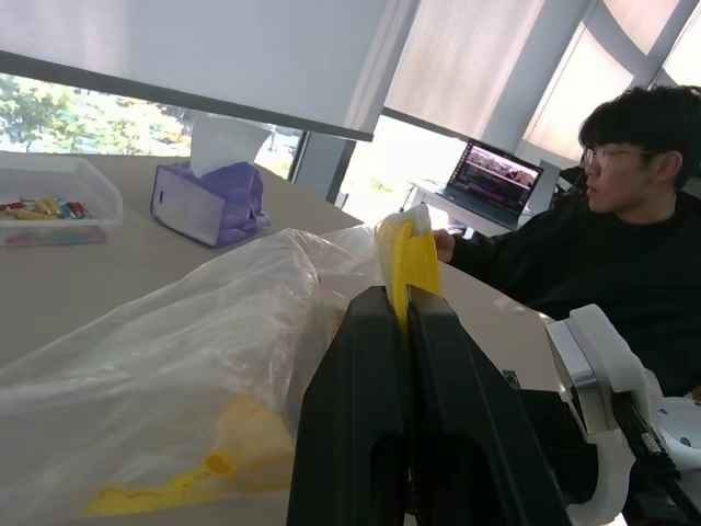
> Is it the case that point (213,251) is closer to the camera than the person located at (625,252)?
Yes
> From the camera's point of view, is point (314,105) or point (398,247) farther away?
Point (314,105)
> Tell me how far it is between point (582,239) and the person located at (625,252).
8.5 centimeters
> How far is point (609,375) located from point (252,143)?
45.3 centimeters
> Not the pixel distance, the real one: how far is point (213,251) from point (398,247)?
40.0 centimeters
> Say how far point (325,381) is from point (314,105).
113.7 centimeters
